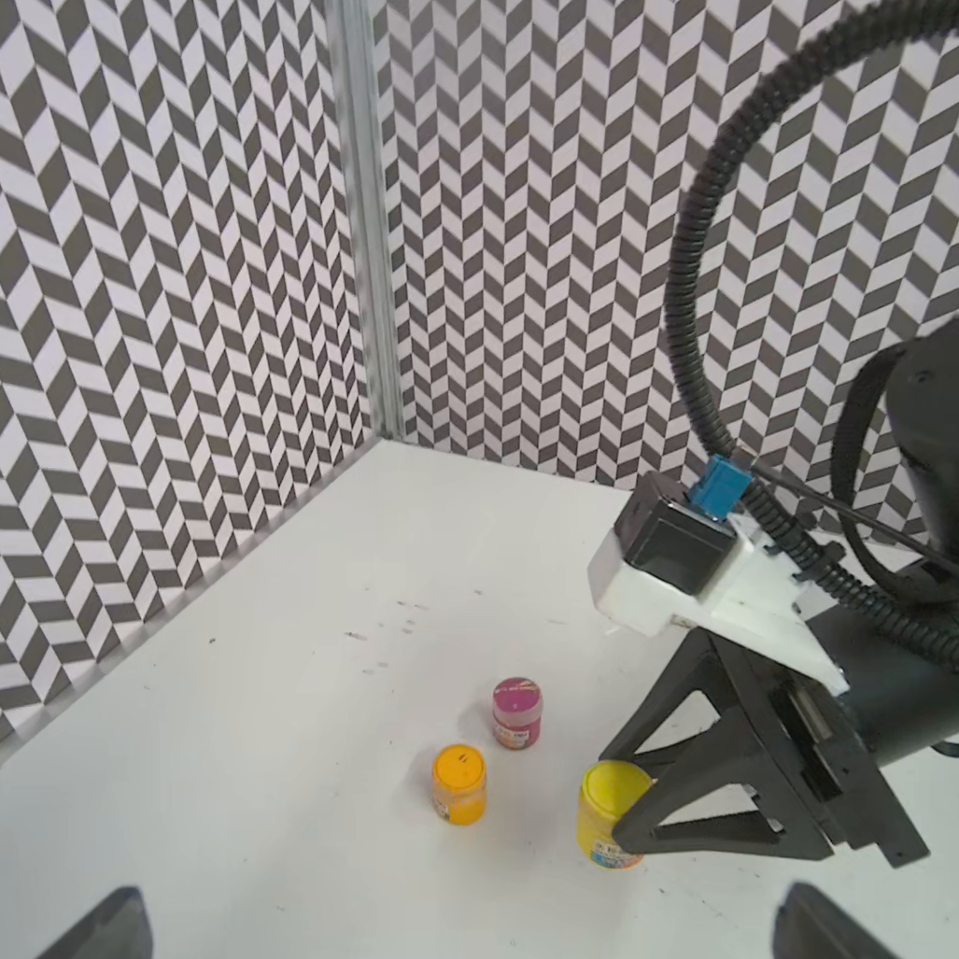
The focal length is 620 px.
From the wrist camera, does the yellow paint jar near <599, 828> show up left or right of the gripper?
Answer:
right
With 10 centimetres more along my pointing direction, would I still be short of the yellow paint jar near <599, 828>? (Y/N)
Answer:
Y
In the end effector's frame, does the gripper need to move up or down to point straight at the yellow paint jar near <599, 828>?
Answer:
down
